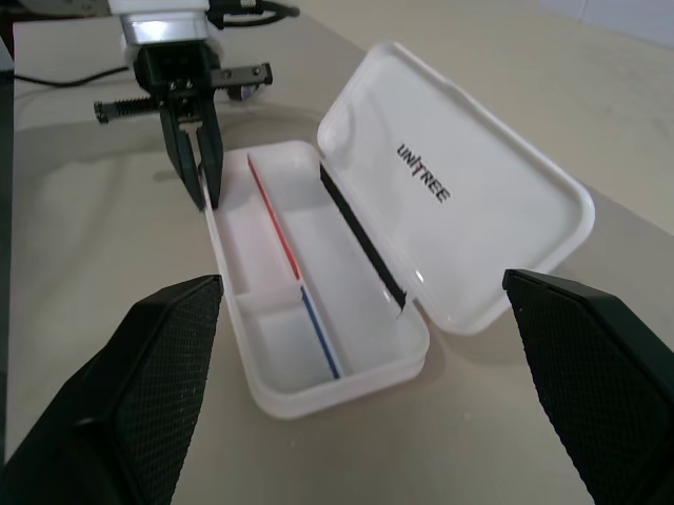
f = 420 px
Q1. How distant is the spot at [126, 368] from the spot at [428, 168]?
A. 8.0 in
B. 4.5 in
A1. A

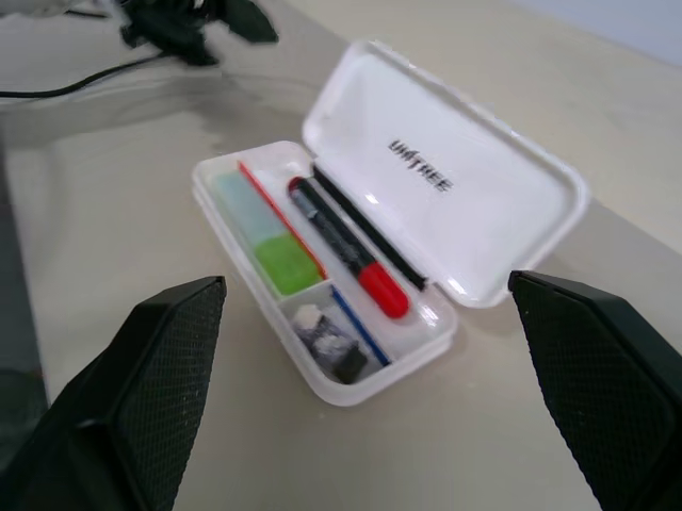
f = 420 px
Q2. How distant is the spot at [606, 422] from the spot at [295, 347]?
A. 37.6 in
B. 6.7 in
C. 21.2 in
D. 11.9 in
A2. B

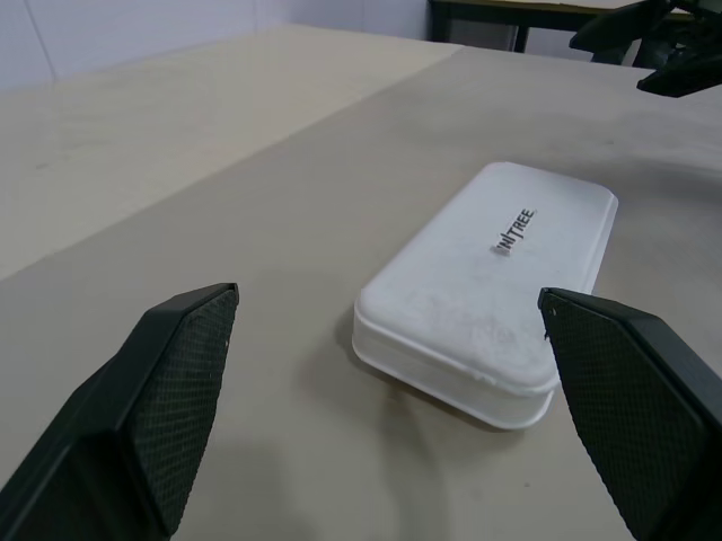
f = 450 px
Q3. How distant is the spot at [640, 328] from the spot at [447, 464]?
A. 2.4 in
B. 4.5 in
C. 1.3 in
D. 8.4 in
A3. B

